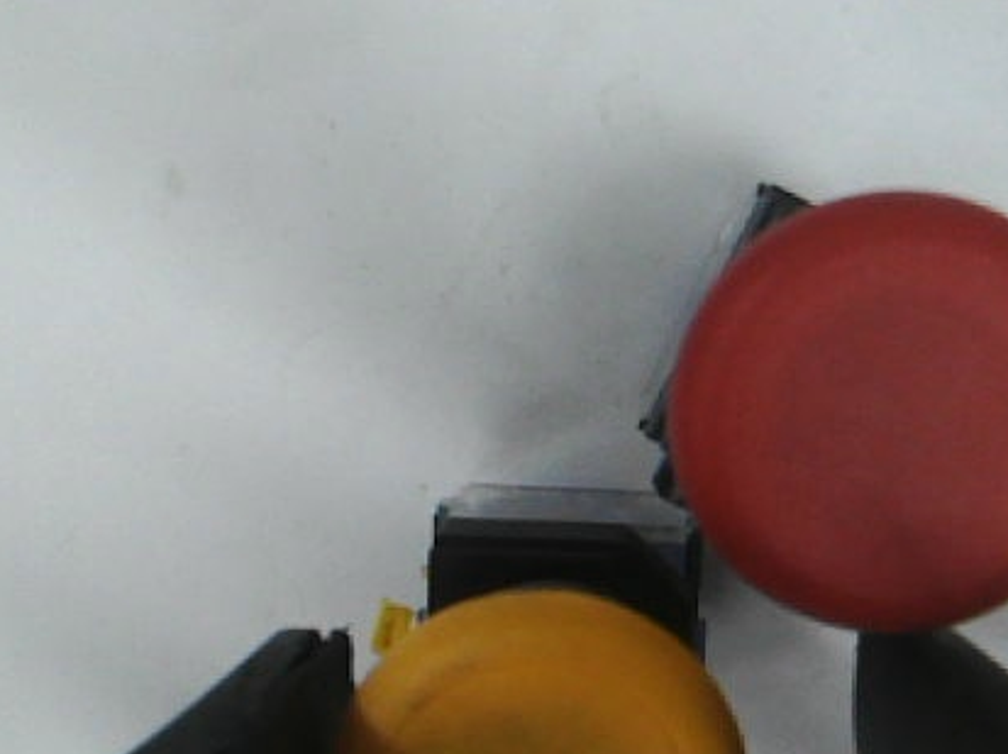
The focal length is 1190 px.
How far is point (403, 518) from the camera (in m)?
0.180
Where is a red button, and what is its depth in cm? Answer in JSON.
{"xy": [896, 389], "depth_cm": 10.2}
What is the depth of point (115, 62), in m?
0.170
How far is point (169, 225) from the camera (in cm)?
17.3
